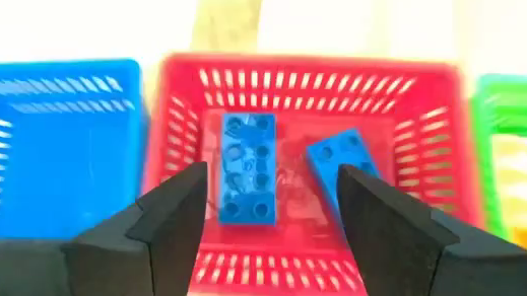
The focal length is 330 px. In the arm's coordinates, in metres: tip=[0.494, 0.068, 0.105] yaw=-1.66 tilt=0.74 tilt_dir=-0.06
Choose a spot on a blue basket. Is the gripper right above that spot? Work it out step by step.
Blue basket: at (27, 147)
Spot straight below the gripper: (265, 210)
Gap right in the image ≈ -0.158 m
Gap up in the image ≈ 0.042 m
Image right, in the arm's axes = (cos(yaw), sin(yaw)) = (cos(-1.66), sin(-1.66)) = (-0.089, -0.996)
Image up, in the arm's axes = (-sin(yaw), cos(yaw)) = (0.996, -0.089)
Move = gap right * image right + gap up * image up = -0.158 * (-0.089, -0.996) + 0.042 * (0.996, -0.089) = (0.056, 0.154) m
Target = tip + move = (0.494, 0.068) + (0.056, 0.154) = (0.550, 0.222) m
Length of the move = sqrt(0.056^2 + 0.154^2) = 0.164 m
Lined up (within 0.02 m)? 0.164 >= 0.02, so no
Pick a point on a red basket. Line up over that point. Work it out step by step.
Red basket: at (307, 87)
Spot straight below the gripper: (265, 210)
Gap right in the image ≈ 0.023 m
Gap up in the image ≈ 0.064 m
Image right, in the arm's axes = (cos(yaw), sin(yaw)) = (cos(-1.66), sin(-1.66)) = (-0.089, -0.996)
Image up, in the arm's axes = (-sin(yaw), cos(yaw)) = (0.996, -0.089)
Move = gap right * image right + gap up * image up = 0.023 * (-0.089, -0.996) + 0.064 * (0.996, -0.089) = (0.062, -0.029) m
Target = tip + move = (0.494, 0.068) + (0.062, -0.029) = (0.556, 0.039) m
Length of the move = sqrt(0.062^2 + (-0.029)^2) = 0.068 m
Lined up already (within 0.02 m)? 0.068 >= 0.02, so no
